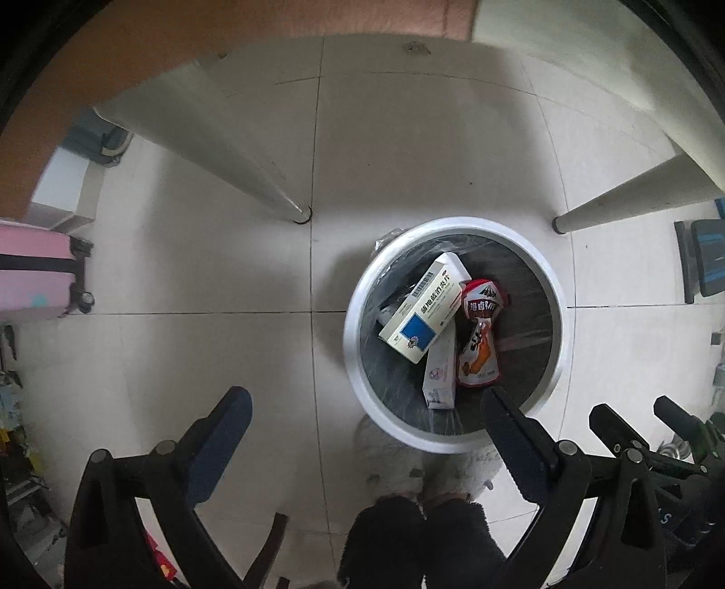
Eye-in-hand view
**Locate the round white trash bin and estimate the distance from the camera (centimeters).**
(358, 363), 26.4 centimetres

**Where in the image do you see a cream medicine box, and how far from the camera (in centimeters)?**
(424, 308), 32.7 centimetres

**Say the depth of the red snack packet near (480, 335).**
The red snack packet near (480, 335) sits about 36.9 centimetres away.

